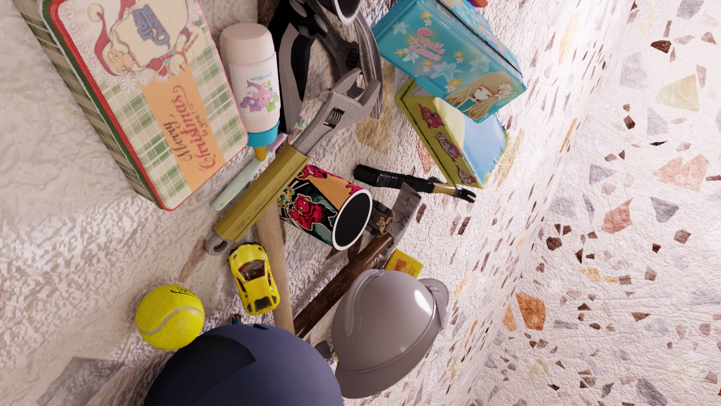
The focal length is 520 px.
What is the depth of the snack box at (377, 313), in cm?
97.8
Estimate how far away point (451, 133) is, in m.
0.82
